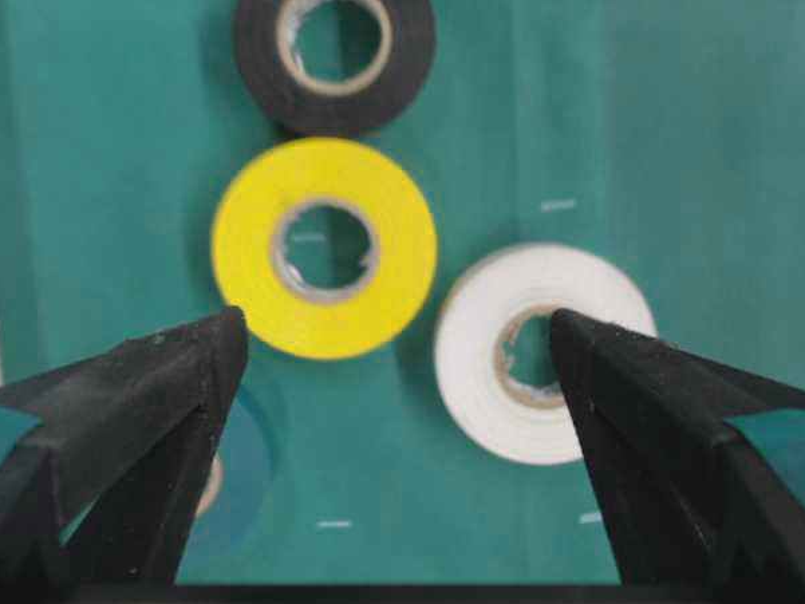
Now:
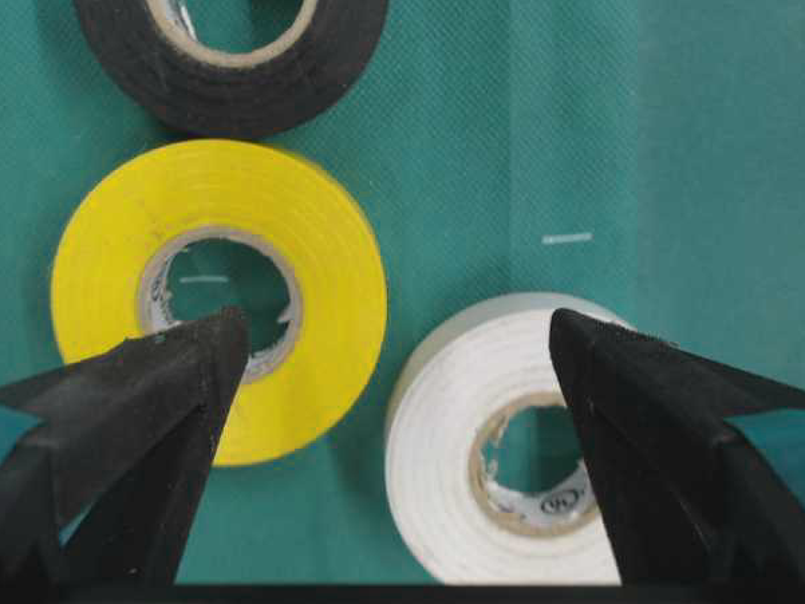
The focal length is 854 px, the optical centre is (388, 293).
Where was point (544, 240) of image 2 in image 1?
[542, 207]
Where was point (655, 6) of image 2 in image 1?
[614, 45]
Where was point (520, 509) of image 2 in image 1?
[530, 390]
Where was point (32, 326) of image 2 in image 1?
[193, 271]
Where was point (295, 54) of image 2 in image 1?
[376, 85]
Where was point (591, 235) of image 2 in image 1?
[574, 202]
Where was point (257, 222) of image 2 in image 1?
[350, 194]
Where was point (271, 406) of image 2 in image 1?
[359, 318]
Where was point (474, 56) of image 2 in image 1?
[492, 83]
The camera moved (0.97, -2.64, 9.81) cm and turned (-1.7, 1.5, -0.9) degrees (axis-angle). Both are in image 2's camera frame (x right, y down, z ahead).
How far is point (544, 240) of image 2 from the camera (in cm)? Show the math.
Same point in image 1: (542, 207)
Lens distortion: small
Corrected for the turn = (542, 207) rotated by (1.7, -1.5, 0.9) degrees = (521, 184)
Parallax in y = 184 - 240 = -56 px
Pixels from centre = 184 - 293 = -109 px
Depth = (focal length · move down - pixels from centre · move ahead) / parallax = (854 · (-2.64) - (-109) · 9.81) / (-56) = (-2254.56 - (-1069.29)) / (-56) = -1185.27 / (-56) = 21.2 cm
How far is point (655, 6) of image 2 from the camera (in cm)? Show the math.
Same point in image 1: (614, 45)
Lens distortion: small
Corrected for the turn = (614, 45) rotated by (1.7, -1.5, 0.9) degrees = (596, 22)
Parallax in x = 596 - 655 = -59 px
Pixels from centre = 596 - 388 = 208 px
Depth = (focal length · move right - pixels from centre · move ahead) / parallax = (854 · 0.97 - 208 · 9.81) / (-59) = (828.38 - 2040.48) / (-59) = -1212.1 / (-59) = 20.5 cm
